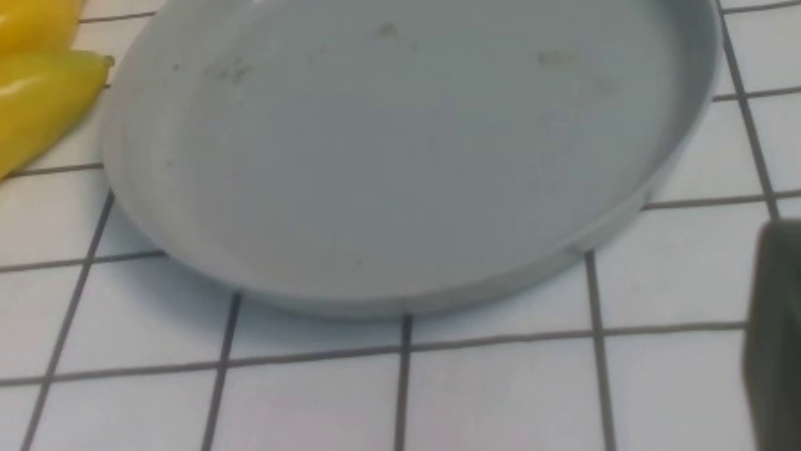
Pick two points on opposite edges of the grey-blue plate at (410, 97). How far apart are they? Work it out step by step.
Real size ≈ 19.1 cm
Opposite edges: (106, 172), (720, 29)
Size in the image = sqrt((720 - 106)^2 + (172 - 29)^2) = 630 px
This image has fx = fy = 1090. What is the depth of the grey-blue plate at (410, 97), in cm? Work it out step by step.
Distance = focal length * real size / size in the image = 1090 * 19.1 / 630 = 33.0 cm
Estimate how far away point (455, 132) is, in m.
0.340
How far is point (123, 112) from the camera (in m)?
0.356
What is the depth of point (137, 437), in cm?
28.3
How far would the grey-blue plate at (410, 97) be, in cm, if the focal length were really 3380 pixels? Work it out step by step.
Distance = focal length * real size / size in the image = 3380 * 19.1 / 630 = 102.5 cm
